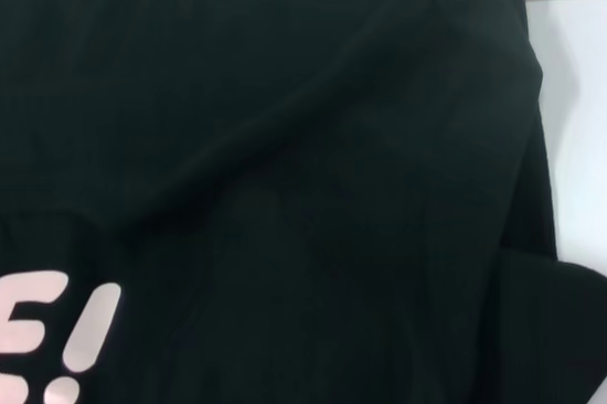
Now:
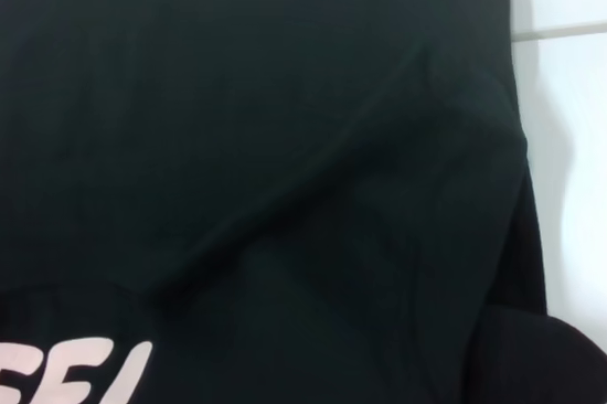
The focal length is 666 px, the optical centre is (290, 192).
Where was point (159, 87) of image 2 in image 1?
[136, 34]
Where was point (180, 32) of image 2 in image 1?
out of view
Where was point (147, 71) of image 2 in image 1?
[122, 16]
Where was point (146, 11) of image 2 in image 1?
out of view
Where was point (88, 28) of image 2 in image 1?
out of view
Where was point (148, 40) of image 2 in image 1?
out of view
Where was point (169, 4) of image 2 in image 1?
out of view
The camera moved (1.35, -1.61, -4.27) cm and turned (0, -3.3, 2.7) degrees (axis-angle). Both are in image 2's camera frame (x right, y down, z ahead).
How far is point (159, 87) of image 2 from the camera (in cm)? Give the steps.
In image 1: (136, 34)
Lens distortion: small
Corrected for the turn = (136, 34) rotated by (0, 3.3, -2.7) degrees = (169, 42)
Shift in y = 42 - 87 = -45 px
Pixels from centre = 42 - 192 = -150 px
Depth = (focal length * move down - pixels from centre * move ahead) / shift = (666 * (-1.61) - (-150) * (-4.27)) / (-45) = (-1072.26 - 640.5) / (-45) = -1712.76 / (-45) = 38.1 cm
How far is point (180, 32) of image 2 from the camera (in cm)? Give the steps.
In image 1: out of view, so can't triangulate
Depth ~ 40.6 cm
